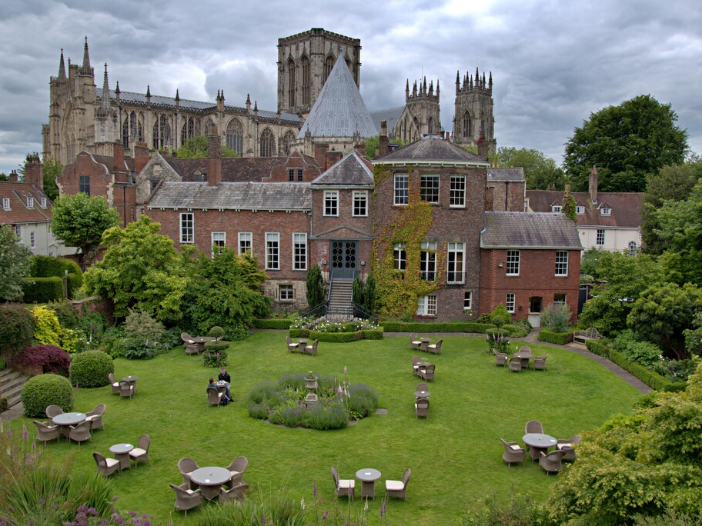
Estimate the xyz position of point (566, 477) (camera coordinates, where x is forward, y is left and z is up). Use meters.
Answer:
(10.94, -3.91, -3.91)

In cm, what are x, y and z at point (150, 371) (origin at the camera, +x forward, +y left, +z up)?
(2489, 822, -447)

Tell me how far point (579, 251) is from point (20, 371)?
28468 mm

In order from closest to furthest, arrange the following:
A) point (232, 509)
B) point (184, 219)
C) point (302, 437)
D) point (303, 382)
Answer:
point (232, 509)
point (302, 437)
point (303, 382)
point (184, 219)

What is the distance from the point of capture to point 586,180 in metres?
68.9

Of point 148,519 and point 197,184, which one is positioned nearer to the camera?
point 148,519

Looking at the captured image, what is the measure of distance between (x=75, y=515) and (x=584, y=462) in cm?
945

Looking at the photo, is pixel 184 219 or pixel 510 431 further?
pixel 184 219

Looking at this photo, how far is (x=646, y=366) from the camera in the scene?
2433cm

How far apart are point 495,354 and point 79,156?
43.6 m

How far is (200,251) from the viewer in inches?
1505

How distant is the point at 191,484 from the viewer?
13769 millimetres

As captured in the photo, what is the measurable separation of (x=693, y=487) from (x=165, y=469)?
11.8 meters

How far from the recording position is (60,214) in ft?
142

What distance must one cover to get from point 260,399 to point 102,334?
12353 millimetres

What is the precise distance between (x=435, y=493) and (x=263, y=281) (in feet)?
77.2

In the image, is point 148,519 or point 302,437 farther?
point 302,437

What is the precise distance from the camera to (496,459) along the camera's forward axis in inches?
640

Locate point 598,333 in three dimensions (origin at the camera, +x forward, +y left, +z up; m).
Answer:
(30.23, -12.43, -3.54)

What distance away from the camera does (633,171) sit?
66147 mm

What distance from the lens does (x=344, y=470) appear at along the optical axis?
15.5 meters

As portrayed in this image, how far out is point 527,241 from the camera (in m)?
34.5

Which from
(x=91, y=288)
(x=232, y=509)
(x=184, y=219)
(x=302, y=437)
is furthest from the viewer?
(x=184, y=219)
